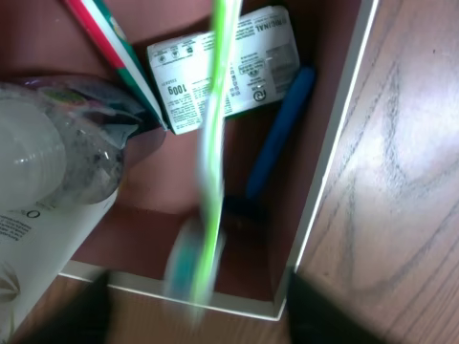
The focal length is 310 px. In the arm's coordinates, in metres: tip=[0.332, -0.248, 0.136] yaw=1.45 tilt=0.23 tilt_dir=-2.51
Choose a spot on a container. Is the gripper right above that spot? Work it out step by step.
Container: pixel (11, 37)
Going straight down, the gripper lands at: (221, 163)
Error right in the picture ≈ -0.139 m
Error up in the picture ≈ 0.087 m
Picture right, in the arm's axes = (cos(yaw), sin(yaw)) = (cos(1.45), sin(1.45)) = (0.121, 0.993)
Picture up, in the arm's axes = (-sin(yaw), cos(yaw)) = (-0.993, 0.121)
Move = error right × picture right + error up × picture up = -0.139 × (0.121, 0.993) + 0.087 × (-0.993, 0.121) = (-0.103, -0.128) m
Target = tip + move = (0.332, -0.248) + (-0.103, -0.128) = (0.229, -0.376) m
Distance to move = √((-0.103)² + (-0.128)²) = 0.164 m
Lined up (within 0.02 m)? 0.164 ≥ 0.02, so no
